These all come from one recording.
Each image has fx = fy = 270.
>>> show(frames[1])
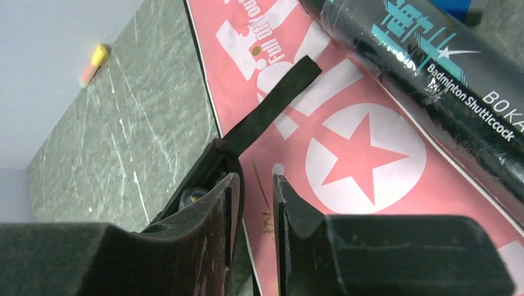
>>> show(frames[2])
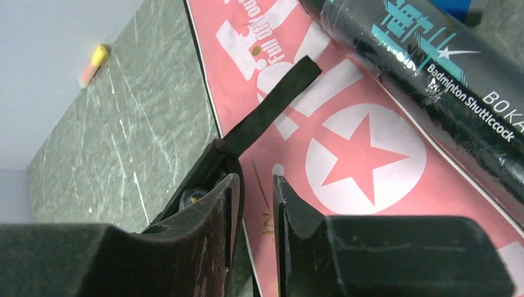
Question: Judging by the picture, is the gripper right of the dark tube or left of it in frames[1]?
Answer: left

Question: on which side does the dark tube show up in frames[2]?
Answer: right

